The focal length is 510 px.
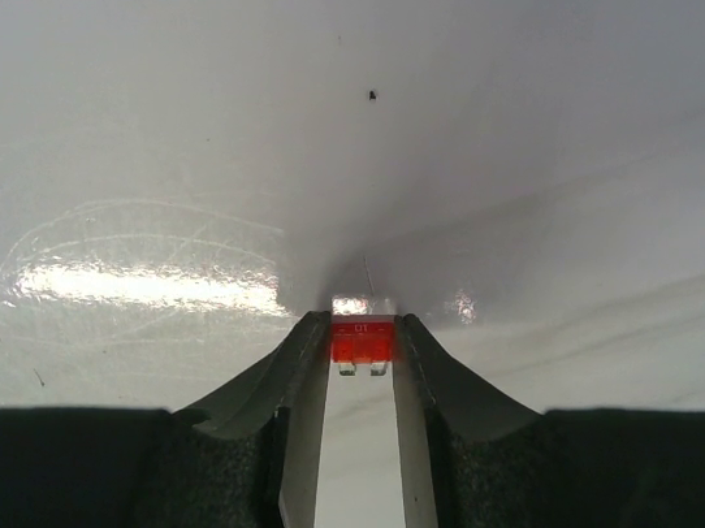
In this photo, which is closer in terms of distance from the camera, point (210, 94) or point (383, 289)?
point (210, 94)

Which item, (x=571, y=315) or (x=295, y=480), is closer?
(x=295, y=480)

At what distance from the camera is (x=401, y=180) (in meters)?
0.130

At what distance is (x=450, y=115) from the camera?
0.123 meters

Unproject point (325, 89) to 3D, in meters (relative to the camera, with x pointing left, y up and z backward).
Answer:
(0.006, 0.041, -0.121)

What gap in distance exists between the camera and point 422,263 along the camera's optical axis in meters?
0.141

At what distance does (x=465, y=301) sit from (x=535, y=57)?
2.62 inches

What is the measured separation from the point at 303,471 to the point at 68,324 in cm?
10.5

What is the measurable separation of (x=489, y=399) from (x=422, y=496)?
0.064ft

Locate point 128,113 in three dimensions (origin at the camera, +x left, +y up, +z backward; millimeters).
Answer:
(54, 36, -124)

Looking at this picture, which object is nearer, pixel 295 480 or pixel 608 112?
pixel 295 480

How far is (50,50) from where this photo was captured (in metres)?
0.118

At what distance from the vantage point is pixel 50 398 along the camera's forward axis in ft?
0.546

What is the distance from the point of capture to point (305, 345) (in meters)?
0.112

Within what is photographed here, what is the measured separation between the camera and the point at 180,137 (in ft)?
0.416

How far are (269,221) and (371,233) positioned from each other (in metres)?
0.027

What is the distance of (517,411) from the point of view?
77 mm

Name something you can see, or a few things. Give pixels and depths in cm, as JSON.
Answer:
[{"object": "tiny red fuse", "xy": [360, 341], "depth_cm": 14.1}]
